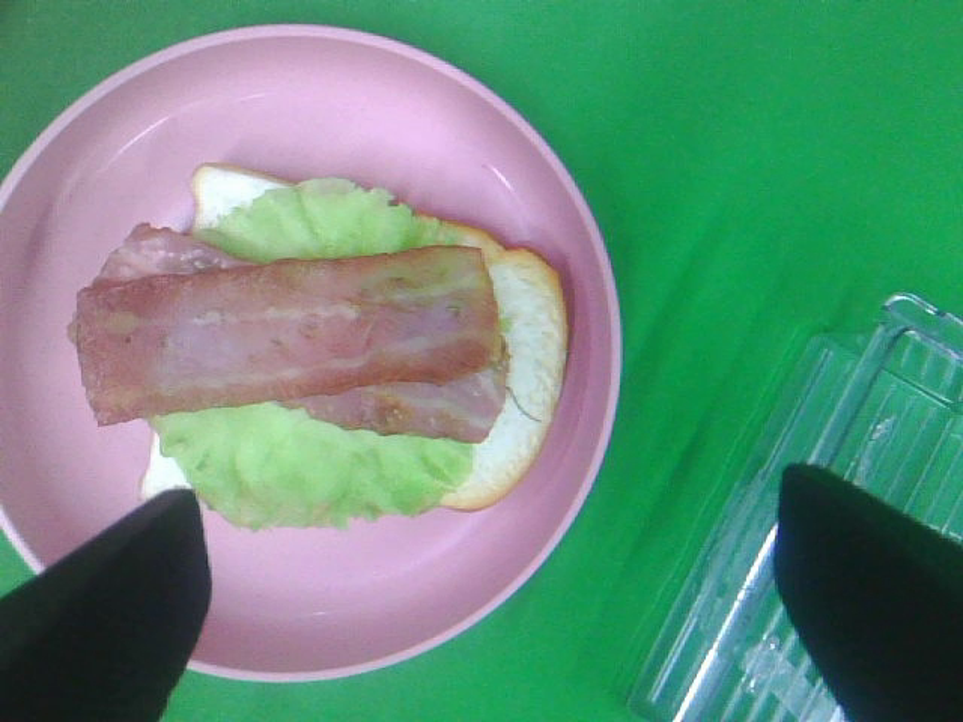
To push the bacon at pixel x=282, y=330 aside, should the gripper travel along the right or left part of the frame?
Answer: Left
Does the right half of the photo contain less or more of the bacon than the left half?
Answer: Less
